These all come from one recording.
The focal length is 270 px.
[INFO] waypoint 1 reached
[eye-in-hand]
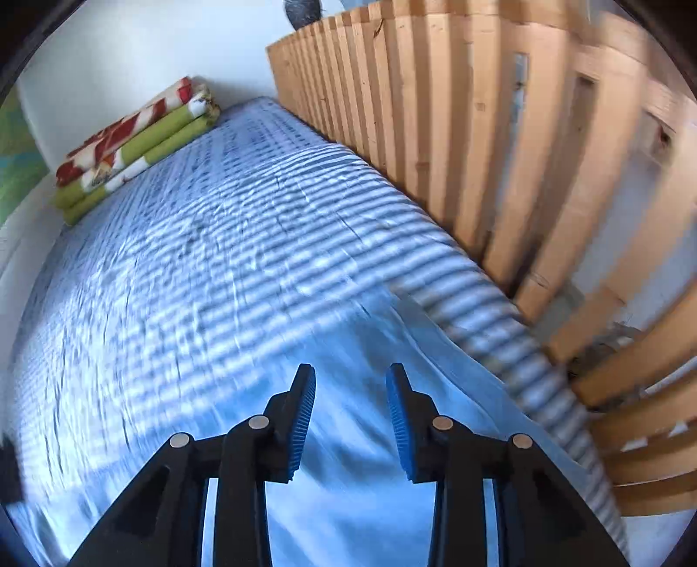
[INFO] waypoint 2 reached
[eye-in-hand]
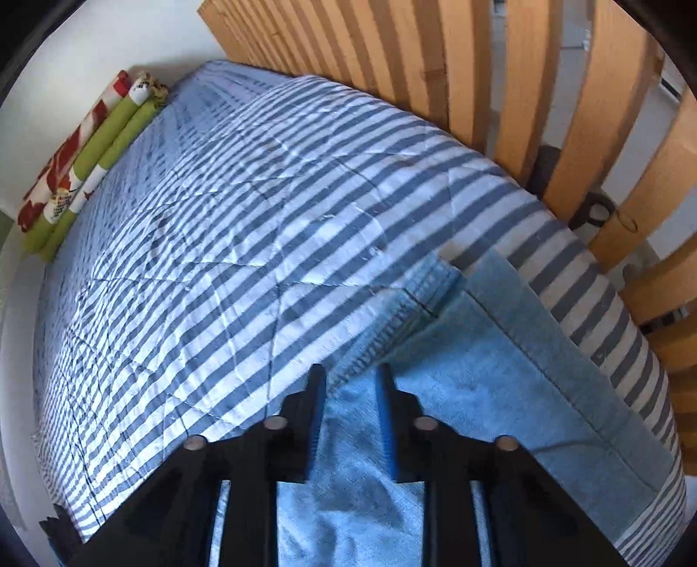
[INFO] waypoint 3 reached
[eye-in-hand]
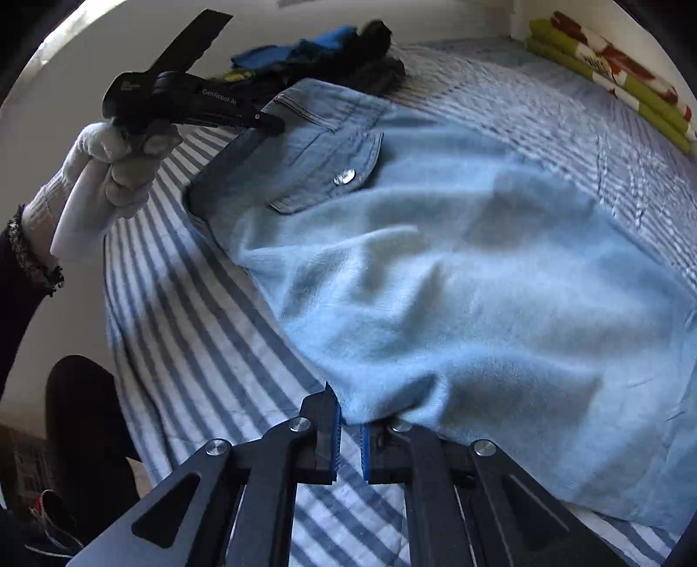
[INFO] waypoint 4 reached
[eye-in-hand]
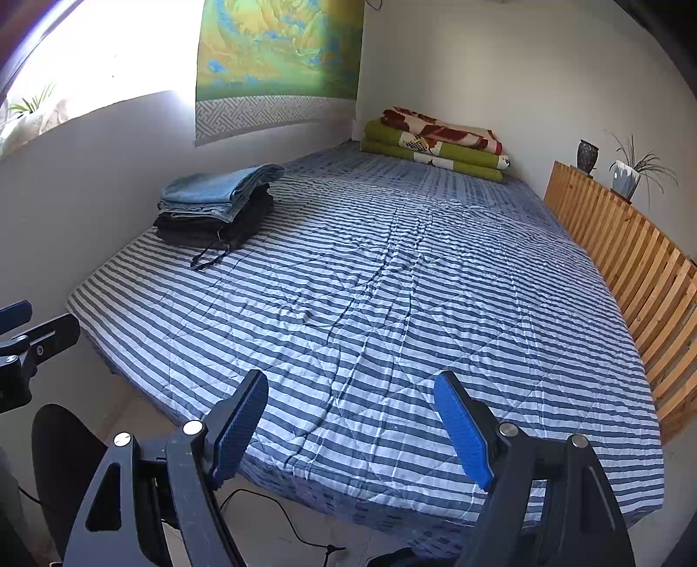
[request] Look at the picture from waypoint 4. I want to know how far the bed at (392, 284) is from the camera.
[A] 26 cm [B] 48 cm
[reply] [B]
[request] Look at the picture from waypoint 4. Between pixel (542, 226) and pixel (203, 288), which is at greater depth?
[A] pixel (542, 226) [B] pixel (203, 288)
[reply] [A]
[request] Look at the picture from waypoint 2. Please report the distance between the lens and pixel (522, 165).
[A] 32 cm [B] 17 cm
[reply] [B]
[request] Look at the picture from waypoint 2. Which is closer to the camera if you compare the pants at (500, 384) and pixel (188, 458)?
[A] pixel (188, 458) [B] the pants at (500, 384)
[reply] [A]
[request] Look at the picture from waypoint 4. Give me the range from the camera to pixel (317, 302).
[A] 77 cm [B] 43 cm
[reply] [B]
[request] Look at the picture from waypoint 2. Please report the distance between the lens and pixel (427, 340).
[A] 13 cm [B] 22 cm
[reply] [A]
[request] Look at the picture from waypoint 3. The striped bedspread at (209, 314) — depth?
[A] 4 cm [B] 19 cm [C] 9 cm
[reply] [B]
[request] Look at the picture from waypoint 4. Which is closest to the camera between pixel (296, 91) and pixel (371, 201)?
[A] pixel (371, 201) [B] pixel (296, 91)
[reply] [A]
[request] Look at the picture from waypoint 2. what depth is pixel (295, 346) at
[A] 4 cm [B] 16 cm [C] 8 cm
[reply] [B]
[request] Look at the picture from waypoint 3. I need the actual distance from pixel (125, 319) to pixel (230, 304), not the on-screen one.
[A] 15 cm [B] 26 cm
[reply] [A]
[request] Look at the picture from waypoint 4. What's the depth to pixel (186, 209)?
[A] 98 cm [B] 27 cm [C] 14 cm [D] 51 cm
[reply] [D]
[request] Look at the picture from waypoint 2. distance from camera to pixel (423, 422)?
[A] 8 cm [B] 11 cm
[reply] [A]
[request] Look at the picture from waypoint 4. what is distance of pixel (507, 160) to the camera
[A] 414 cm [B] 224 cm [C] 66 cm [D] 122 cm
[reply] [D]
